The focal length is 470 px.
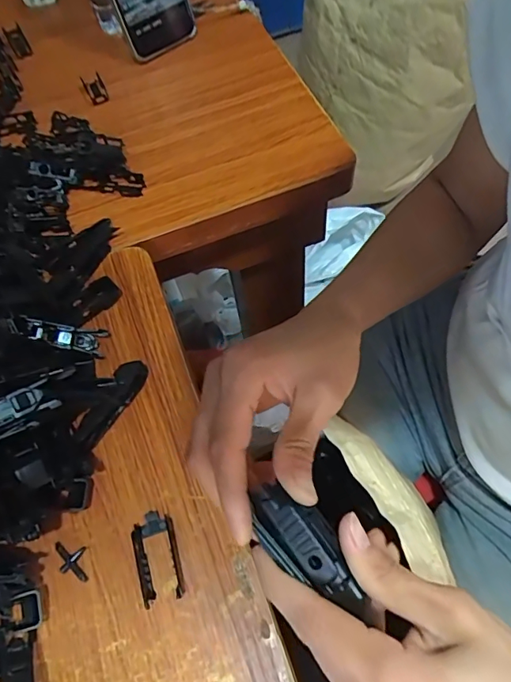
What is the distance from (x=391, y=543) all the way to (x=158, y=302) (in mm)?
229

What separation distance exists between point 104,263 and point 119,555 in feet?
0.717

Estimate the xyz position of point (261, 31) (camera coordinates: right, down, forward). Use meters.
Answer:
(0.006, -0.339, 0.517)

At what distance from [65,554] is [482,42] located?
1.255 feet

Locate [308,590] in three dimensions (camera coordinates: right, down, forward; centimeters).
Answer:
(2.1, 10.2, 19.3)

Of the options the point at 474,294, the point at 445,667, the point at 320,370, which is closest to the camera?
the point at 445,667

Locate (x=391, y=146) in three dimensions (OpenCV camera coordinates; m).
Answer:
(0.262, -0.373, 0.908)

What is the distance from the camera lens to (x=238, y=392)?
21.3cm

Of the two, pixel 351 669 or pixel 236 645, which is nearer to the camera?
pixel 351 669

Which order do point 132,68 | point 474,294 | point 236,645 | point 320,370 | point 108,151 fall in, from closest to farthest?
1. point 320,370
2. point 236,645
3. point 474,294
4. point 108,151
5. point 132,68

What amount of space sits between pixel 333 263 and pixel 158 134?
59.2 cm

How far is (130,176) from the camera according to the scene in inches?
16.43

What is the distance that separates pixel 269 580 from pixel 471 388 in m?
0.216

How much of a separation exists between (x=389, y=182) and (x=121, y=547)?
0.921 metres

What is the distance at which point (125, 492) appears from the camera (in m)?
0.299

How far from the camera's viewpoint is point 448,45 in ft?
2.337

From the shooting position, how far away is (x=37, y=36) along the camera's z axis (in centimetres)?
53.8

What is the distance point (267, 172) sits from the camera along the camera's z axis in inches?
16.36

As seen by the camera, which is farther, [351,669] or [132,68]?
[132,68]

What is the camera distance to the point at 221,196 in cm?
40.8

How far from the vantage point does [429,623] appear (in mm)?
182

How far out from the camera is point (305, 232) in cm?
48.2

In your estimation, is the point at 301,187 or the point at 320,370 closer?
the point at 320,370
